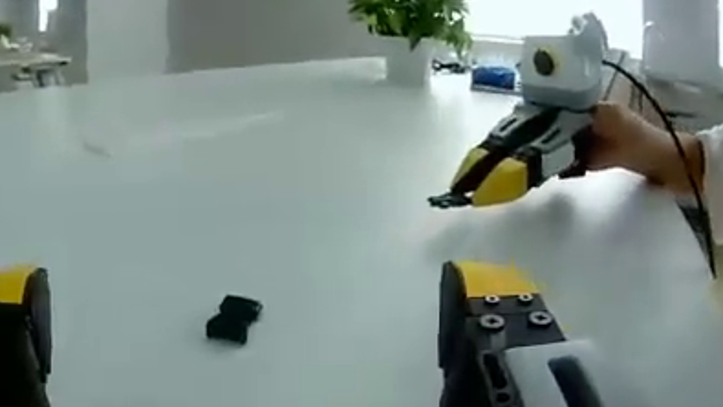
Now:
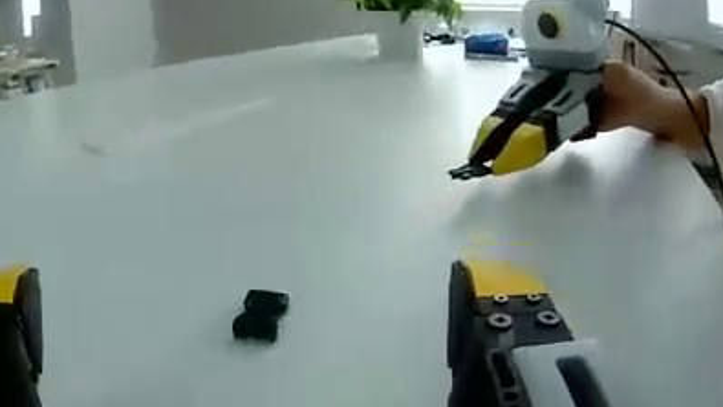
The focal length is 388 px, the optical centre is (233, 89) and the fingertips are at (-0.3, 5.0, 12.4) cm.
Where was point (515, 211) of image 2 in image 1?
[497, 243]
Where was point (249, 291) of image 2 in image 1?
[226, 296]
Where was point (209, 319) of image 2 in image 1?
[189, 320]
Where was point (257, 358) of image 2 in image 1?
[228, 358]
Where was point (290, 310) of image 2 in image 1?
[261, 317]
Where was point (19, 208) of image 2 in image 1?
[21, 199]
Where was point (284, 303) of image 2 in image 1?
[257, 310]
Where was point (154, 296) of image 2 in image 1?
[140, 293]
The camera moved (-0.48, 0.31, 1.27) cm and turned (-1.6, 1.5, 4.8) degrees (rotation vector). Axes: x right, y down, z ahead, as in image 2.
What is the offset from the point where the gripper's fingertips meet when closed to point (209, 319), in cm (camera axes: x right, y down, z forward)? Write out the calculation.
Same point in image 1: (189, 320)
Lens distortion: too large to triangulate
Depth ≈ 15.6 cm
Right of the camera ≈ -1.1 cm
Down from the camera ≈ 10.6 cm
Offset = (right, down, depth) − fingertips = (-1.1, 10.6, 15.6) − (-0.3, 5.0, 12.4) = (-0.8, 5.6, 3.2) cm
Between the fingers? no
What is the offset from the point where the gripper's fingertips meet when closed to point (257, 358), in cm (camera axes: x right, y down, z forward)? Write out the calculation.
Same point in image 1: (228, 358)
Lens distortion: too large to triangulate
Depth ≈ 13.0 cm
Right of the camera ≈ 0.9 cm
Down from the camera ≈ 10.9 cm
Offset = (right, down, depth) − fingertips = (0.9, 10.9, 13.0) − (-0.3, 5.0, 12.4) = (1.2, 5.9, 0.6) cm
Between the fingers? no
